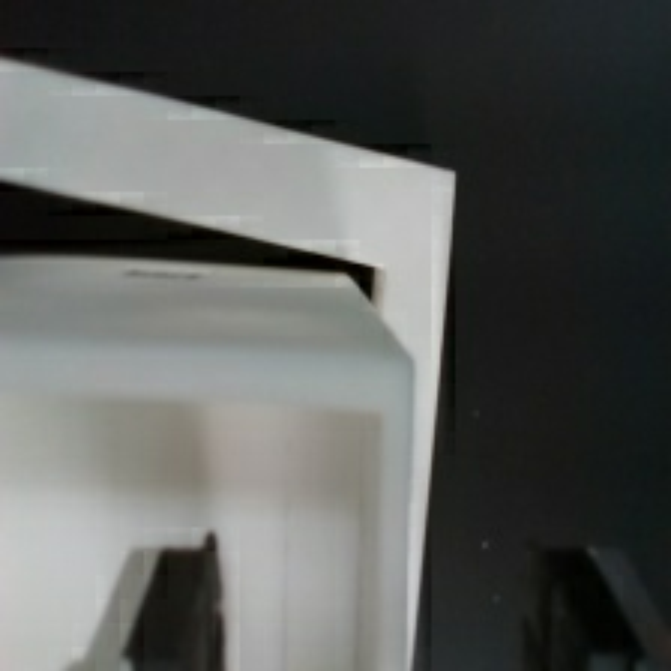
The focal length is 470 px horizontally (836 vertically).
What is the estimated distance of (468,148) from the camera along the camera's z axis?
178mm

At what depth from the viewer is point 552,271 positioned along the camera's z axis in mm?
183

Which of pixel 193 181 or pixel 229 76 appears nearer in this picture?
pixel 193 181

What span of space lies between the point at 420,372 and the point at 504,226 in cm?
5.5

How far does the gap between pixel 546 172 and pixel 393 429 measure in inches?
5.66

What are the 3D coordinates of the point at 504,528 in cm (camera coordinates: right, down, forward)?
(6.5, 4.4, 18.9)

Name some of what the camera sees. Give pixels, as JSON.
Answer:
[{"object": "white inner panel", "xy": [211, 390]}]

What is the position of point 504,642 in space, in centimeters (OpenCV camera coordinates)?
(6.6, 7.1, 19.2)

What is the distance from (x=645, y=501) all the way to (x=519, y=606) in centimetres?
5.6

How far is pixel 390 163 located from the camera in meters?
0.149

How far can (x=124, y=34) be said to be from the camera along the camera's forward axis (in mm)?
169

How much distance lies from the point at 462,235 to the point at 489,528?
2.62 inches

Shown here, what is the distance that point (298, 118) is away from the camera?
0.174 meters

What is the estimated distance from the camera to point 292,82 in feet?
0.568

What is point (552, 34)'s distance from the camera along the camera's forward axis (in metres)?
0.177

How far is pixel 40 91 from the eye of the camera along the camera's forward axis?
0.464ft

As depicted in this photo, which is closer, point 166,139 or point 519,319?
point 166,139
